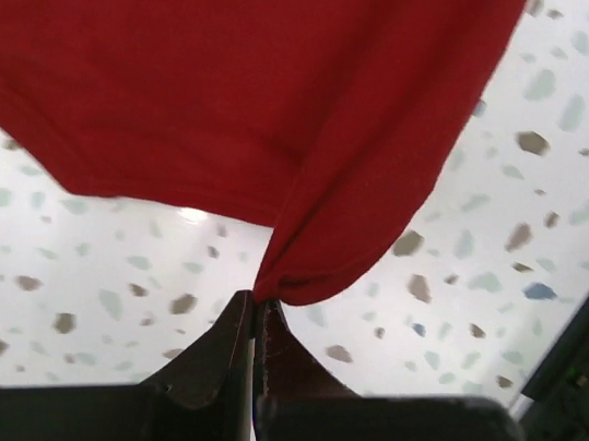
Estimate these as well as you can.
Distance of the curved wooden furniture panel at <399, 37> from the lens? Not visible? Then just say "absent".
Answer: absent
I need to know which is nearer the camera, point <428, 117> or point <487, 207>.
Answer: Point <428, 117>
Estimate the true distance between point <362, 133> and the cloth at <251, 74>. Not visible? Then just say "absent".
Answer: Approximately 0.079 metres
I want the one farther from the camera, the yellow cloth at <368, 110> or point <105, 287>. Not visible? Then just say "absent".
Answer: absent
